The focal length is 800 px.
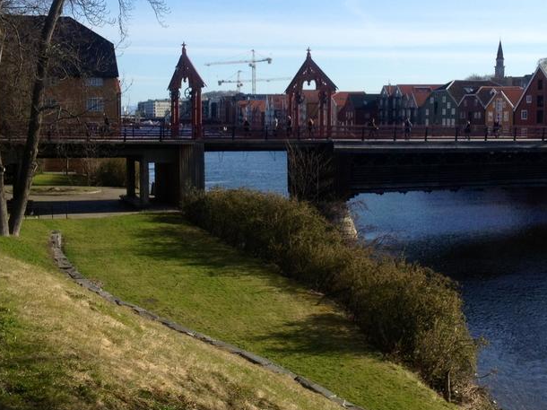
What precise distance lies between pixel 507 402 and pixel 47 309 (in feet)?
33.4

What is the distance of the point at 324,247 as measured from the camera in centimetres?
2401

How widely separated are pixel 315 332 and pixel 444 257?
18315 mm

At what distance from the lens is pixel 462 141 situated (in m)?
44.6

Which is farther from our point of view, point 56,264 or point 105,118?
point 105,118

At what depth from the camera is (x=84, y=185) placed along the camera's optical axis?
53.9 m

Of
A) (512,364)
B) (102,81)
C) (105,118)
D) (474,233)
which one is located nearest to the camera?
(512,364)

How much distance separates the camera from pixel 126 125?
39.8 meters

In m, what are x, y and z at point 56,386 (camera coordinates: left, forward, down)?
(2.08, 7.83, 1.74)

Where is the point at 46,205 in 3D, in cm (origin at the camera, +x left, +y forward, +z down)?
(1082, 3843, 3)

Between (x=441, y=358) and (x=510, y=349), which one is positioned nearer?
(x=441, y=358)

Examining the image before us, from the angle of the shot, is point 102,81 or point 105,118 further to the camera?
point 102,81

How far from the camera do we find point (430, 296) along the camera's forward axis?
1713 cm

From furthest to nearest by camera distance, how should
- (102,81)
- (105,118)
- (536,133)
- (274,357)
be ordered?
(102,81) → (536,133) → (105,118) → (274,357)

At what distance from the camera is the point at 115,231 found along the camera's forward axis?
1208 inches

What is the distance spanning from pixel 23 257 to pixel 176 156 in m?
19.1

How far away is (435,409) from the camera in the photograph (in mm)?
14200

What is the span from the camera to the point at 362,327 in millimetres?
18909

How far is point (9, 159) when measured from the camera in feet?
116

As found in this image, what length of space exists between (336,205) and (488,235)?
11.3m

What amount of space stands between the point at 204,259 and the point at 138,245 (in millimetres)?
3021

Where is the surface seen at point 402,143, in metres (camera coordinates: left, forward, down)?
(-6.89, 42.47, -3.26)

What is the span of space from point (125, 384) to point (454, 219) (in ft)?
138
